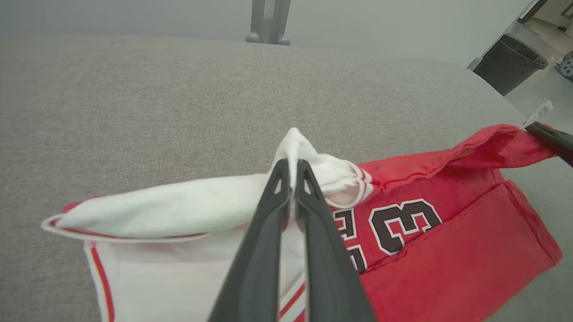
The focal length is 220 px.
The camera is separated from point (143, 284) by 13.5 centimetres.
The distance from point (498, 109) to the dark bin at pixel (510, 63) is 85.0 centimetres.
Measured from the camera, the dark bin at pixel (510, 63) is 91.6 centimetres away.
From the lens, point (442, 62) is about 49.3 centimetres away.
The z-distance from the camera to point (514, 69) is 92.7 centimetres.
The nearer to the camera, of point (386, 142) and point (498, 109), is point (386, 142).
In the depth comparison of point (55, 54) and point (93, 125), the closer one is point (93, 125).
